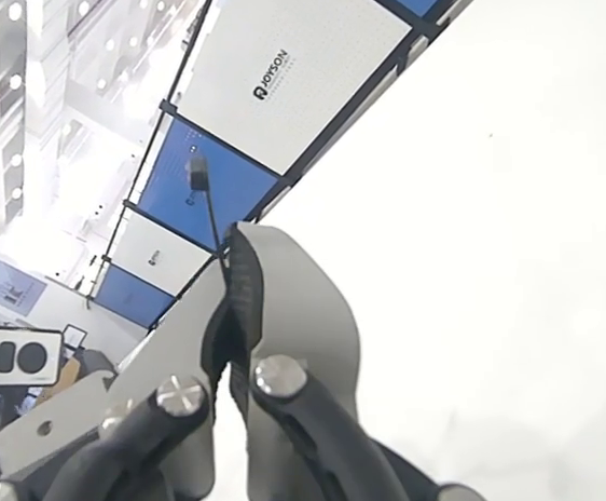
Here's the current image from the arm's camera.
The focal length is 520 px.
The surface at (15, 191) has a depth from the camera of 7.36 m.
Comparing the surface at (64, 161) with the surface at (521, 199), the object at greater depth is the surface at (64, 161).
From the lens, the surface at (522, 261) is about 0.23 m away.
